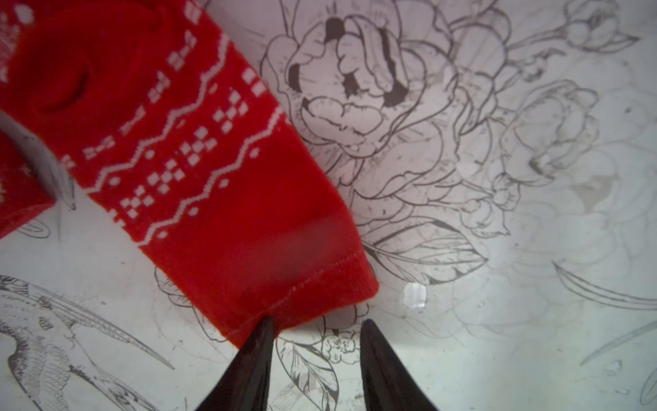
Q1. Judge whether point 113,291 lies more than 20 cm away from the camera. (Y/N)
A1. N

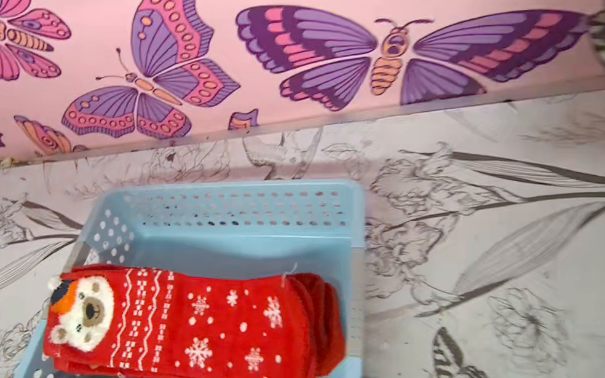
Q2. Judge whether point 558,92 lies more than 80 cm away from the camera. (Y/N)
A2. N

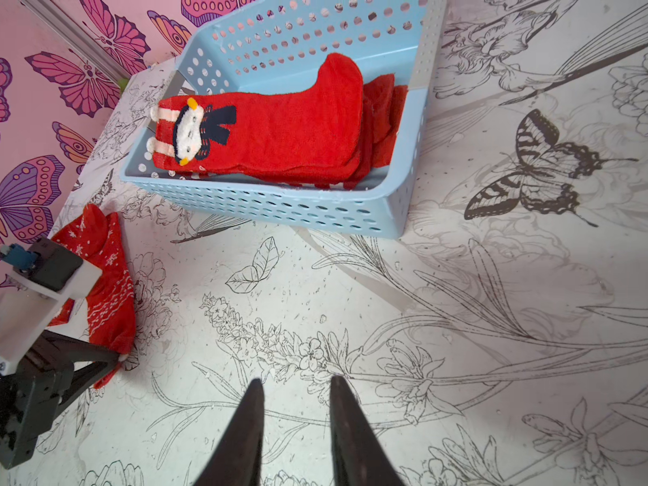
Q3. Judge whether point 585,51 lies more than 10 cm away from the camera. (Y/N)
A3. Y

